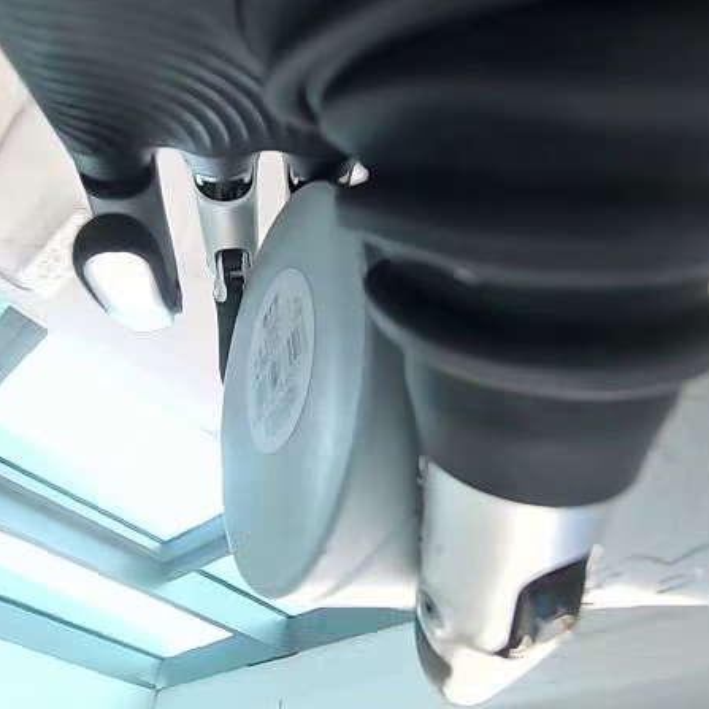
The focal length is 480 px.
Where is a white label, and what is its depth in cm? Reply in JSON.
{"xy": [281, 348], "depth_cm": 9.5}
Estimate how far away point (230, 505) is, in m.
0.109
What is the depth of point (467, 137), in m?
0.047
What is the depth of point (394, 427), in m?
0.077
